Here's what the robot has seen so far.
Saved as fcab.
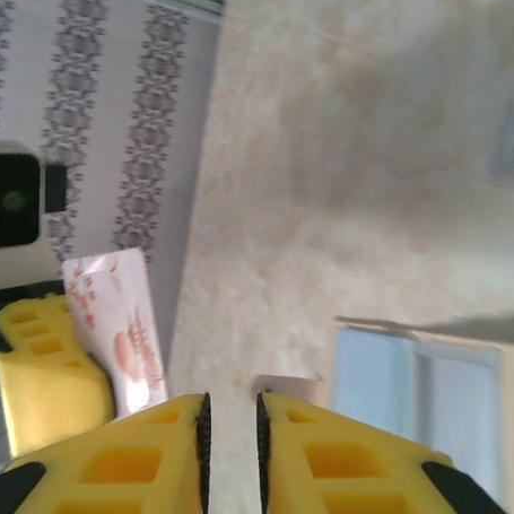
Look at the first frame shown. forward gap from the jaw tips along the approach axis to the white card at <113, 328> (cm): 4
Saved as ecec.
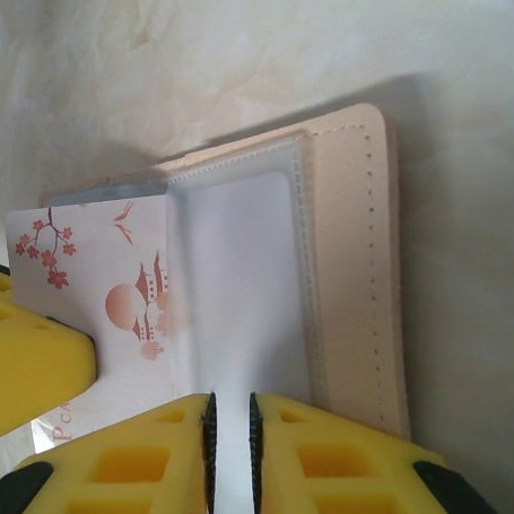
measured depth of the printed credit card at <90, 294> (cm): 13
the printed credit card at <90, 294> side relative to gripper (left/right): left
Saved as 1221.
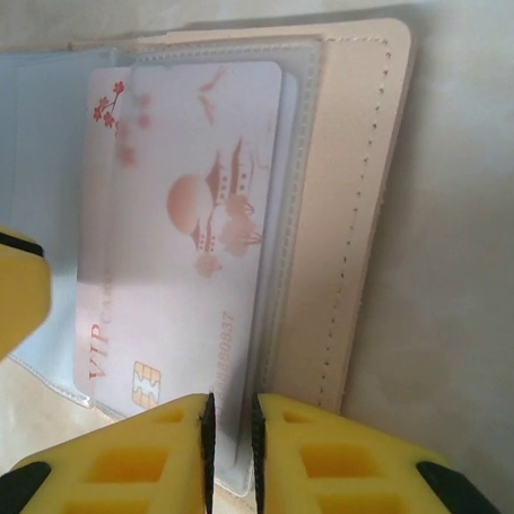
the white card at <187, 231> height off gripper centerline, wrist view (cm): up: 3
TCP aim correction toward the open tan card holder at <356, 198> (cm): right: 2; up: 4
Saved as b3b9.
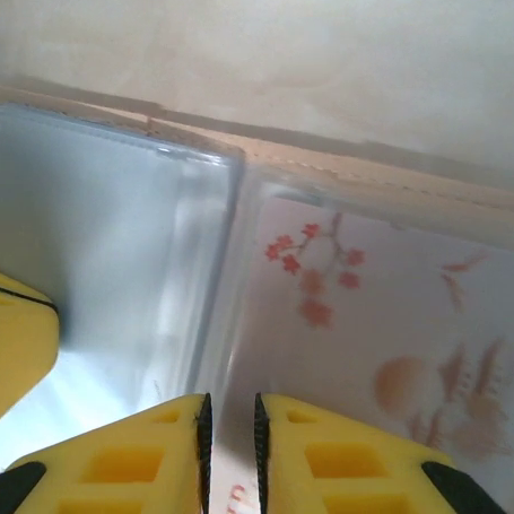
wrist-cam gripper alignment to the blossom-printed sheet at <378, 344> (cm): right: 3; up: 1
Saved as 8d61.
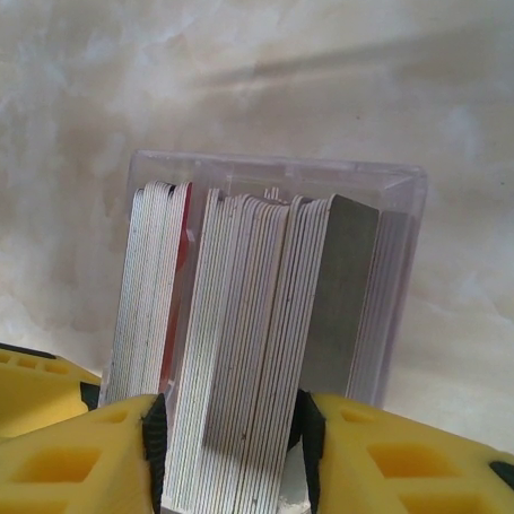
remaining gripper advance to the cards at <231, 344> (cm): 2
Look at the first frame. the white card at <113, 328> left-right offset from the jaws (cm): left: 4
